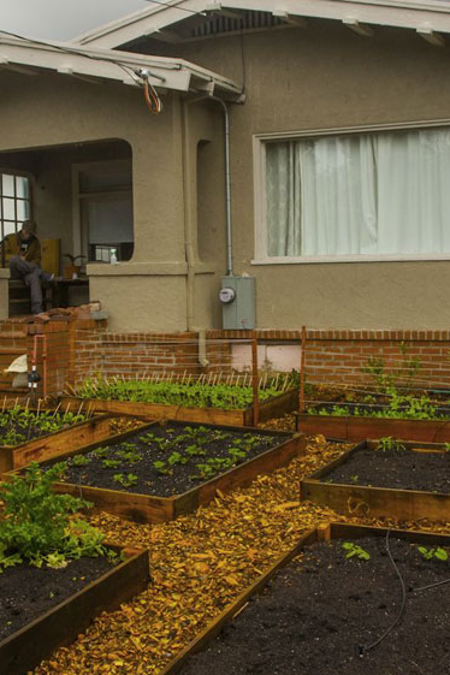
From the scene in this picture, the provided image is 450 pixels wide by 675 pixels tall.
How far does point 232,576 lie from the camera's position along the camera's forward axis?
4.61m

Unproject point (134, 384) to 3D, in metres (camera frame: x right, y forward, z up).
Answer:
(-0.92, 9.04, -0.48)

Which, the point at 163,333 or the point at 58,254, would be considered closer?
the point at 163,333

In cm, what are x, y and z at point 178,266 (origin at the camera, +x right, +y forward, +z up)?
(-52, 1004, 80)

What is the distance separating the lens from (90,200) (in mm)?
13230

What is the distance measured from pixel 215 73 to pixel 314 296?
9.25ft

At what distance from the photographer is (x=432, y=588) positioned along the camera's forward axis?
13.4ft

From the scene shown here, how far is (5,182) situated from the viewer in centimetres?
1410

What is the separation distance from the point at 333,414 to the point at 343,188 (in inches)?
143

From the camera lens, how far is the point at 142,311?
33.8ft

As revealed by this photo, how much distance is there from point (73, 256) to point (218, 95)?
3876mm

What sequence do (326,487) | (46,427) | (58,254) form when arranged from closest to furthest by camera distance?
(326,487) < (46,427) < (58,254)

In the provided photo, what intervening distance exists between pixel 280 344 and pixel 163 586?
586 centimetres

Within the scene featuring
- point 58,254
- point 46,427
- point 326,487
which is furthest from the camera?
point 58,254

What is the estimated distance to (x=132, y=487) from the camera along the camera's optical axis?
587 centimetres

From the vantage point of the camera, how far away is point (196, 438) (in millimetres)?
7150

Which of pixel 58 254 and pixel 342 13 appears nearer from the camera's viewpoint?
pixel 342 13

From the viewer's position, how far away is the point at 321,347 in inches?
387

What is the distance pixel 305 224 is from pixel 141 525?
18.8ft

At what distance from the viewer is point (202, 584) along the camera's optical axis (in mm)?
4535

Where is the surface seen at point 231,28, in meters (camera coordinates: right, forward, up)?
(0.08, 10.46, 3.62)

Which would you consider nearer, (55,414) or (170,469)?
(170,469)

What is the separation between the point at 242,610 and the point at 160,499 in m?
1.61
